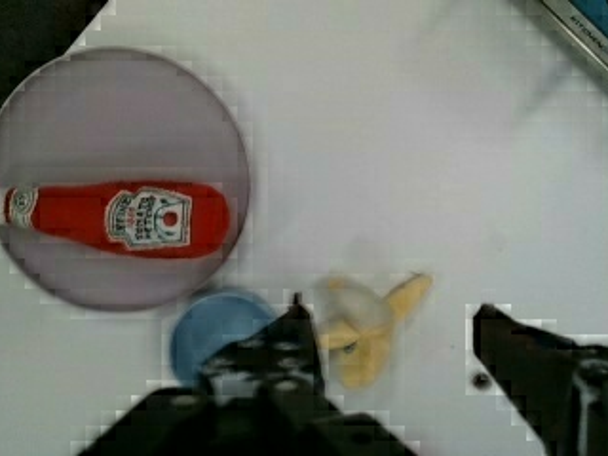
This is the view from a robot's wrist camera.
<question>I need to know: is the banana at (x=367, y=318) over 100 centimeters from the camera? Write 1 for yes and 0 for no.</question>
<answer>0</answer>
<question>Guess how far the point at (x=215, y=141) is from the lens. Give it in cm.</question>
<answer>57.8</answer>
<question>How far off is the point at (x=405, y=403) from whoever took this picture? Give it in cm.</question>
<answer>58.9</answer>
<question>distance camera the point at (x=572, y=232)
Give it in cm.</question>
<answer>59.9</answer>
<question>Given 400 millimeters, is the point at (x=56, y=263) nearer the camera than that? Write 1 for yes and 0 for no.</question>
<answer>0</answer>
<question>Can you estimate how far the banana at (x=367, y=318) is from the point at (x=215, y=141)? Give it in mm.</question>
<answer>230</answer>
